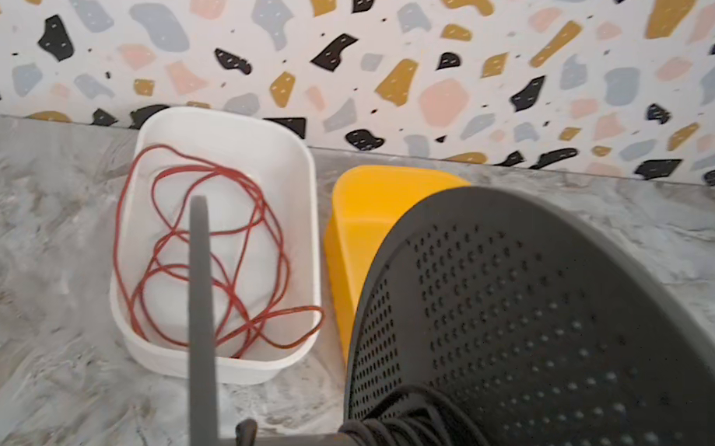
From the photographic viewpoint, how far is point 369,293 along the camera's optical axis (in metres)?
0.19

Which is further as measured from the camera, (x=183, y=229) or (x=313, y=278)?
(x=183, y=229)

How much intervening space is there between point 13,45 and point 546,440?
0.53m

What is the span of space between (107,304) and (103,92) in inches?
8.78

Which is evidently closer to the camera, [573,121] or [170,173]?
[170,173]

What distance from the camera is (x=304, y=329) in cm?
42.1

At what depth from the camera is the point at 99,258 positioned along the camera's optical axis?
431 mm

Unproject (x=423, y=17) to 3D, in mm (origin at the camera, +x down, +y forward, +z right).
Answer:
(-176, 557, 52)

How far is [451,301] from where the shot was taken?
0.14 metres

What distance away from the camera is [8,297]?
0.38 meters

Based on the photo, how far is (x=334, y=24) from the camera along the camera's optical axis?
53.5 centimetres

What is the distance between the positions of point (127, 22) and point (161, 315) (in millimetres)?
255

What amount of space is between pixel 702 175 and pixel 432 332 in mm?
818

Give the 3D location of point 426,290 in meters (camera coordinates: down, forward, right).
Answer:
(0.018, 0.149, 0.017)

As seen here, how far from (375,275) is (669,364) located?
0.11 meters

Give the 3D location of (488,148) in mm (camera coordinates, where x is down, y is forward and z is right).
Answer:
(-77, 714, 146)

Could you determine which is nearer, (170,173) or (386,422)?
(386,422)

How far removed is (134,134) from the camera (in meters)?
0.53

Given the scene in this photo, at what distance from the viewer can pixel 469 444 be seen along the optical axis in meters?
0.12

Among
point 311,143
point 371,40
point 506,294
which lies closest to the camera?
point 506,294

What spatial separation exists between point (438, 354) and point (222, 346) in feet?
1.05

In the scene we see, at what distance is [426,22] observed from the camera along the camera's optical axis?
562mm

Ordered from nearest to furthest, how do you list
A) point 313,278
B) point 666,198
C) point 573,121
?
1. point 313,278
2. point 573,121
3. point 666,198
